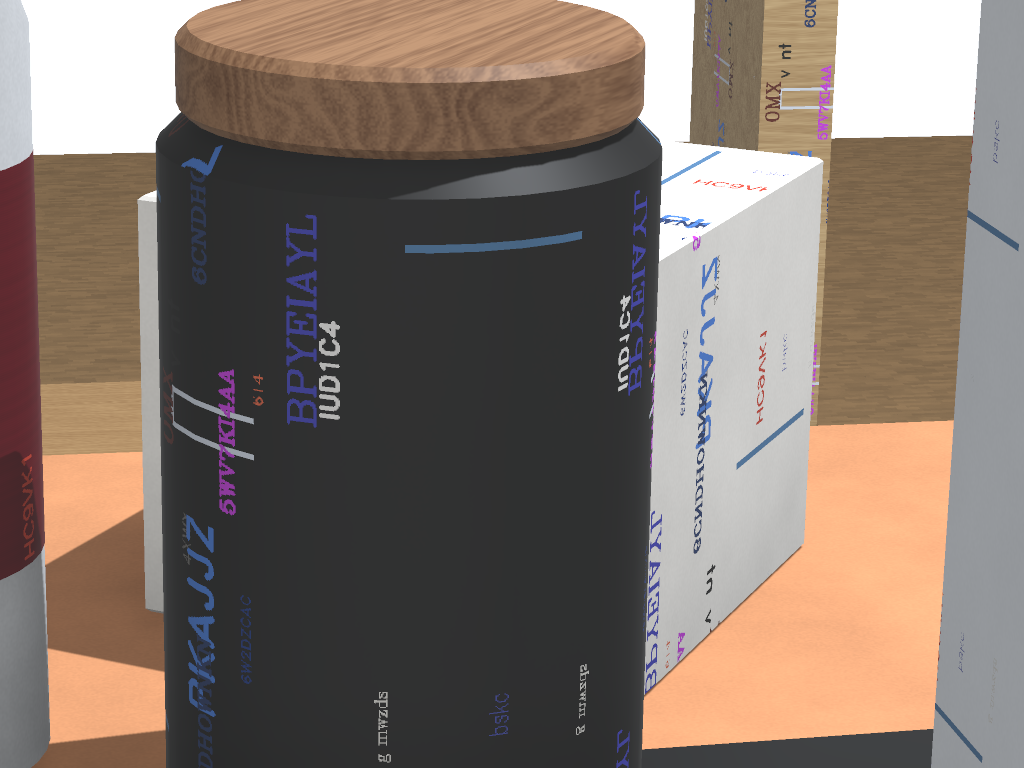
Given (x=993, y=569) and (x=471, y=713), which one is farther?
(x=471, y=713)

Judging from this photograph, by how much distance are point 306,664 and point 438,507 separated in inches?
1.43

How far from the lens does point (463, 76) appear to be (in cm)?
46.5

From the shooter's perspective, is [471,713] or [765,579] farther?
[765,579]

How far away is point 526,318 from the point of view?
1.562 feet

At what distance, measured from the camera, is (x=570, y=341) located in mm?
482

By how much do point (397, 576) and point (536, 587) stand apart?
2.4cm

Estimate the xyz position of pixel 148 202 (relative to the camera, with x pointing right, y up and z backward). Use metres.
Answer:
(-0.074, 0.037, -0.602)

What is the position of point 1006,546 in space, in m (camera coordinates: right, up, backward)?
(0.076, -0.025, -0.452)

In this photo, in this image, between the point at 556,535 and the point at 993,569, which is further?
the point at 556,535

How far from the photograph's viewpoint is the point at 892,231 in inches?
178.64

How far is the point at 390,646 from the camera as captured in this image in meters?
0.49

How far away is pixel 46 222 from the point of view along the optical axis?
14.737 ft

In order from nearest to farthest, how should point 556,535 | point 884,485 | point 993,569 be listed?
point 993,569, point 556,535, point 884,485

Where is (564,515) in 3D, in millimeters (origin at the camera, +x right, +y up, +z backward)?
(9, -22, -491)

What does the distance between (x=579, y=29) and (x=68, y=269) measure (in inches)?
149.08

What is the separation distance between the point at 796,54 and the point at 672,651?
1982 millimetres

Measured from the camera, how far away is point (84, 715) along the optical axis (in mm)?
577

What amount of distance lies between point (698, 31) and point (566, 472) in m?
2.30

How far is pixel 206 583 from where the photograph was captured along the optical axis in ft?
1.64

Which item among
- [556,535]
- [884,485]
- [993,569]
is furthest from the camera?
[884,485]

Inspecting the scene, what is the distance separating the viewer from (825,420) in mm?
3612

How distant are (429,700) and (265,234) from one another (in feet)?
0.27
